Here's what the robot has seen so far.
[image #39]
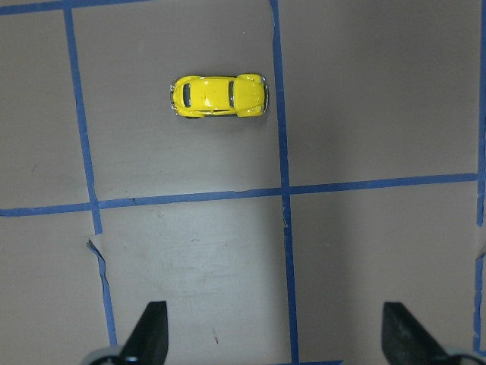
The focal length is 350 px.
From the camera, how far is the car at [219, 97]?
Looks like 39 cm.

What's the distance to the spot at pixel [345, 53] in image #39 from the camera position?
It's 42 cm away.

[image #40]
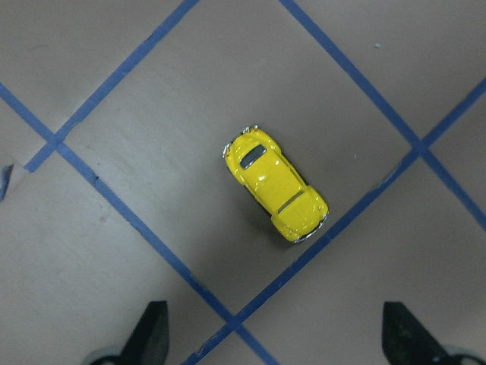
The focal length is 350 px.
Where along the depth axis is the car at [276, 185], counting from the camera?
Around 30 cm.

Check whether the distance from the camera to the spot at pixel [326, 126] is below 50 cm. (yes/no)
Yes

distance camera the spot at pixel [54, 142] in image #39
44 cm or so.

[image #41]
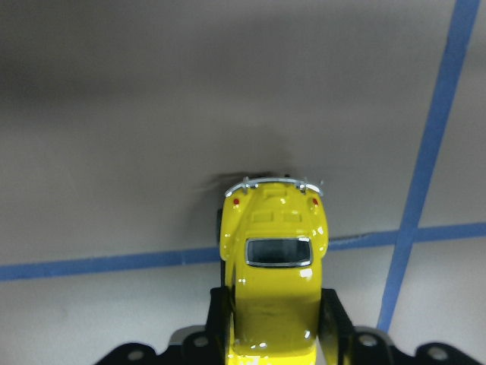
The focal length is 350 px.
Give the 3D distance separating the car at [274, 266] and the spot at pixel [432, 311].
Straight line: 16 cm.

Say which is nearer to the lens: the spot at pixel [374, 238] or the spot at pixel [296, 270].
I'd say the spot at pixel [296, 270].

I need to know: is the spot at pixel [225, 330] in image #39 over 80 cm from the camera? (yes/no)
No

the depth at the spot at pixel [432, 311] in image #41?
I'd say 24 cm.

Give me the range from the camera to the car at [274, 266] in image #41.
It's about 14 cm away.

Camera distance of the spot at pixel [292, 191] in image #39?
It's about 44 cm away.

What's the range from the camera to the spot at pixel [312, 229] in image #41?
Estimated at 15 cm.

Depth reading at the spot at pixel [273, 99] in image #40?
Around 33 cm.

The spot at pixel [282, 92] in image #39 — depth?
Looks like 43 cm.

